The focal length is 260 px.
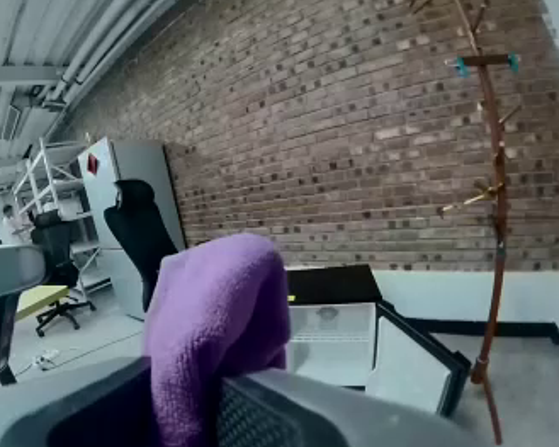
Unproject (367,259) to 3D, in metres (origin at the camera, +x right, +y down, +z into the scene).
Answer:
(0.511, 0.199, 1.538)

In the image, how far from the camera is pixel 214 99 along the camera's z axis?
1653mm

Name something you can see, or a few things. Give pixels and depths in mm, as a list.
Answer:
- purple cloth (213,320): 89 mm

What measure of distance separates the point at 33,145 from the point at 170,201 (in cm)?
283.5

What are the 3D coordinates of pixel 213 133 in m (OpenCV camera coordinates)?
(-0.440, -0.647, 1.737)

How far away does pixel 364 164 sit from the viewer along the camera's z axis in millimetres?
1417

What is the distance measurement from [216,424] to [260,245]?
76mm

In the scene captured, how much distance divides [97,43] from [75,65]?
11.97 inches

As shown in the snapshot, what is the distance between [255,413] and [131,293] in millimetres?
2100

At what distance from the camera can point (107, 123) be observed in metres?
2.188

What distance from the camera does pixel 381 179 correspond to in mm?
1403

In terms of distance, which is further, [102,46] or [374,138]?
[102,46]

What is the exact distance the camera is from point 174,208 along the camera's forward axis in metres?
1.988

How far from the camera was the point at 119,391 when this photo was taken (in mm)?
64

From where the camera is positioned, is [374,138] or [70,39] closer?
[374,138]

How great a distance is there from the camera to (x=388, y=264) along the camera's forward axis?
58.70 inches

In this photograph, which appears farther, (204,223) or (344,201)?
(204,223)

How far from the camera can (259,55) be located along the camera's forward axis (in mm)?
1452
